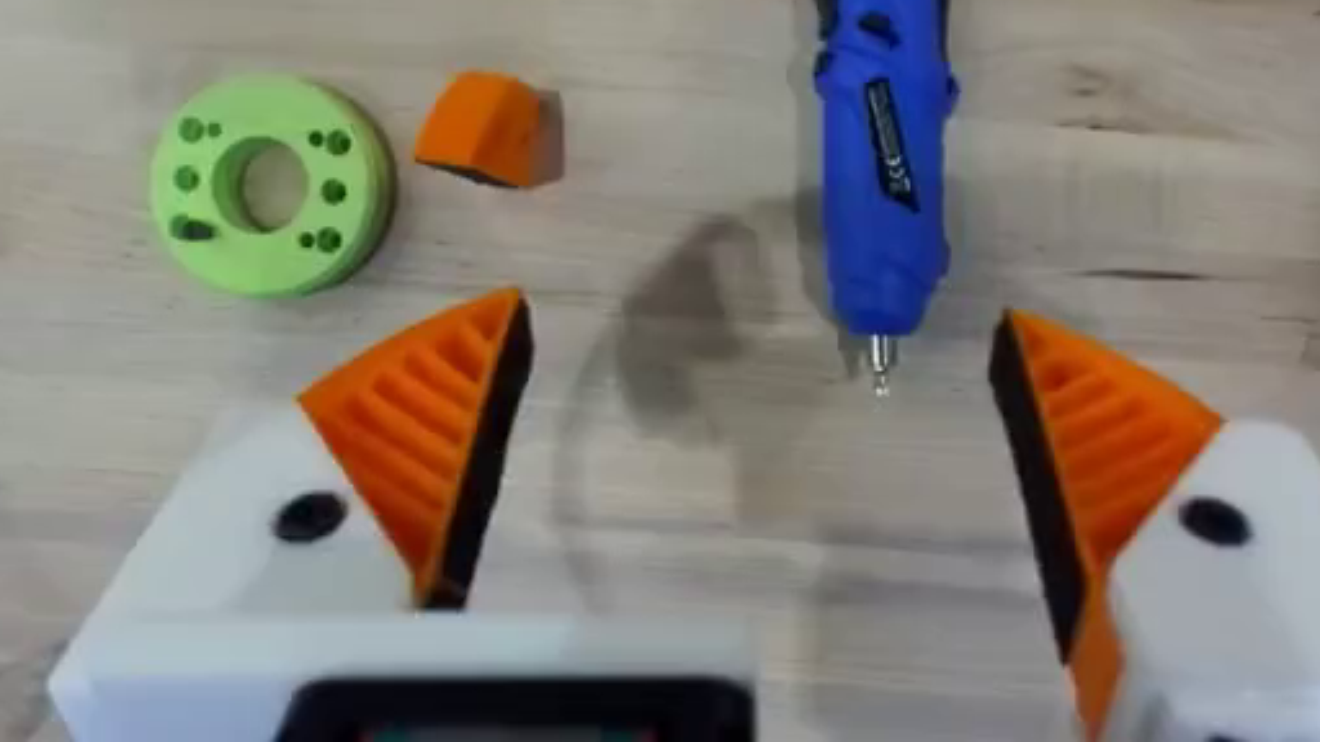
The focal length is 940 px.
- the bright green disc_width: 3.6 inches
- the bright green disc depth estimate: 14.5 inches
